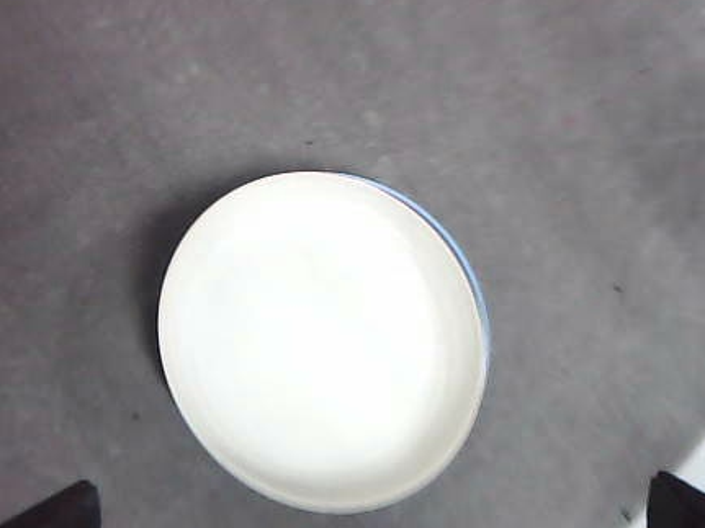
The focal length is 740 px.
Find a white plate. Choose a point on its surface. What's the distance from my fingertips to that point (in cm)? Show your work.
Where the fingertips would meet: pixel (382, 497), depth ≈ 12.3 cm
White plate: pixel (323, 322), depth ≈ 45.1 cm
Forward = object depth − fingertip depth = 45.1 − 12.3 = 32.8 cm
Right of the fingertips ≈ -3.4 cm
Down from the fingertips ≈ -2.8 cm
Distance = √(forward² + right² + down²) = √(32.8² + (-3.4)² + (-2.8)²) = 33.1 cm
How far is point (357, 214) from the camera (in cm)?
46.5
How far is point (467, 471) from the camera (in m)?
0.478
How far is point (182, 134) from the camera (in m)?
0.457
